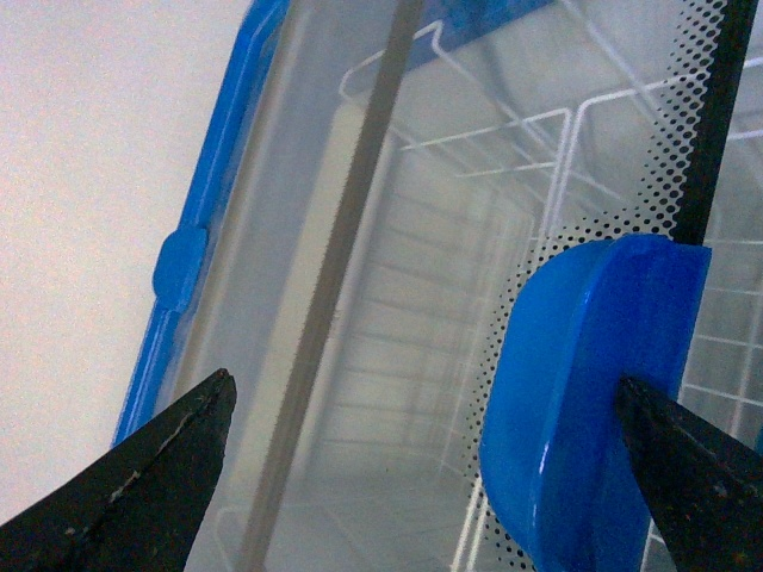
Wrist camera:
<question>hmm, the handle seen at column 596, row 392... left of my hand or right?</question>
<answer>right</answer>
